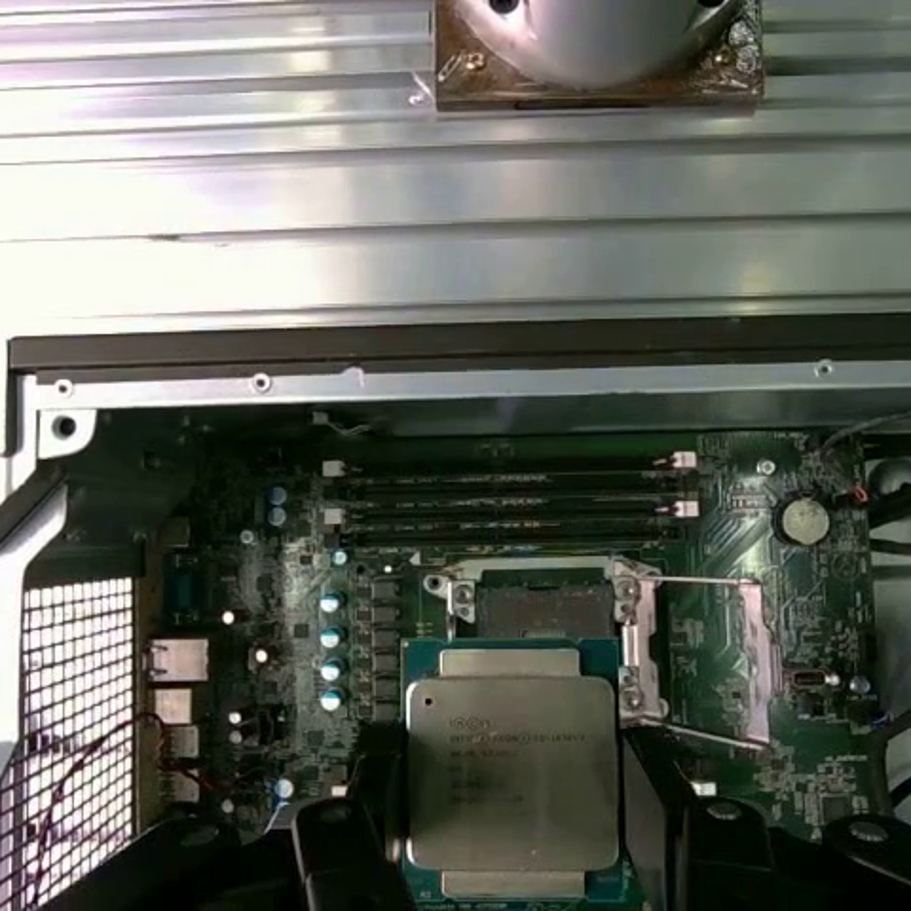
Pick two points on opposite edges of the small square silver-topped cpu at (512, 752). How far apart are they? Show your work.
True span ~ 3.8 cm
Edges: (512, 676), (512, 870)
Span in the image = 870 - 676 = 194 px
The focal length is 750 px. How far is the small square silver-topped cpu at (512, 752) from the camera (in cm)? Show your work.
Distance = focal length * true span / span in the image = 750 * 3.8 / 194 = 14.7 cm
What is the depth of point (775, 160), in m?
0.355
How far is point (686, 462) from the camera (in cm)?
31.2
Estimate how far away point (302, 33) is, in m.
0.364
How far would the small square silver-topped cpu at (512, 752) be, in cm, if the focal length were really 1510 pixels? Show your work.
Distance = focal length * true span / span in the image = 1510 * 3.8 / 194 = 29.6 cm
